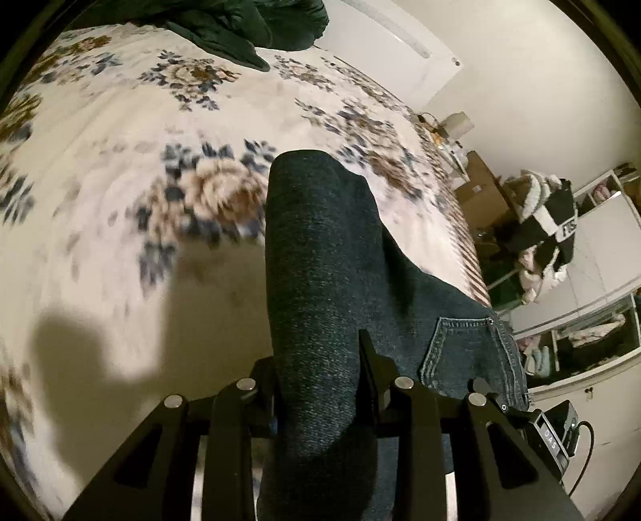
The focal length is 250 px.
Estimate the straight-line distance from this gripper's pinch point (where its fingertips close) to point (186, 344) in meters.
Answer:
0.10

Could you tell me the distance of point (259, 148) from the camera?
270mm

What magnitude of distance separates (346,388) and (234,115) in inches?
13.46

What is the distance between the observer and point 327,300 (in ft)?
0.32

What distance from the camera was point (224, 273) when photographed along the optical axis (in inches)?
7.49

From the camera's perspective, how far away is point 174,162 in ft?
0.64

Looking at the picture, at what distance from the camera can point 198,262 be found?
180mm

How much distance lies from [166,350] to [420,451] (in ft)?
0.55

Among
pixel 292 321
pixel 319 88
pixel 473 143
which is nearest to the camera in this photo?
pixel 292 321

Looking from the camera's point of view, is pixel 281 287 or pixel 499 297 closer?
pixel 281 287

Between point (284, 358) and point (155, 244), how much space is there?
151mm

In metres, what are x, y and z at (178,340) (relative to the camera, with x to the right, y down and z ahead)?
(-0.105, 0.052, 0.148)

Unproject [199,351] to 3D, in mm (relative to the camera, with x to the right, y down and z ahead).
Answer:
(-91, 60, 155)

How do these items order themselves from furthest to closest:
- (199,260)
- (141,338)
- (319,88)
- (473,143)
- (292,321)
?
(473,143) → (319,88) → (199,260) → (141,338) → (292,321)

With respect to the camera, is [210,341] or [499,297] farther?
[499,297]

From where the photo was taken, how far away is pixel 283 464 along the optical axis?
70 mm

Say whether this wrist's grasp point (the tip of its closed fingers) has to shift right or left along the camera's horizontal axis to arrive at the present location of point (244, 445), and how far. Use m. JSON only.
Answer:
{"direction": "left", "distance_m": 0.021}

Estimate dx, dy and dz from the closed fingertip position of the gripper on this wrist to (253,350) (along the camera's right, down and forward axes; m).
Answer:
(-0.055, 0.029, 0.049)

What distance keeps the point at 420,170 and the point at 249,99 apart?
1.518ft

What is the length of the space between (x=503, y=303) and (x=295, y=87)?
6.520 feet

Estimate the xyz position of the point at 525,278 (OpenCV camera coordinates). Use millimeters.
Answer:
(1232, 56, 1101)

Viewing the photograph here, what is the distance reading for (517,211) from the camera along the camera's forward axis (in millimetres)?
1226

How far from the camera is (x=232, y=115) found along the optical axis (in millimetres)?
268

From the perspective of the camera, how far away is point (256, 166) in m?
0.26

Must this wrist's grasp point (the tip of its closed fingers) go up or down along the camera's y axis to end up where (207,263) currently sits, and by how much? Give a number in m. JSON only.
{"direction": "up", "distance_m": 0.039}

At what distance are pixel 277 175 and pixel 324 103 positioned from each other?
44.1 cm

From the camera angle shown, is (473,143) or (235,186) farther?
(473,143)
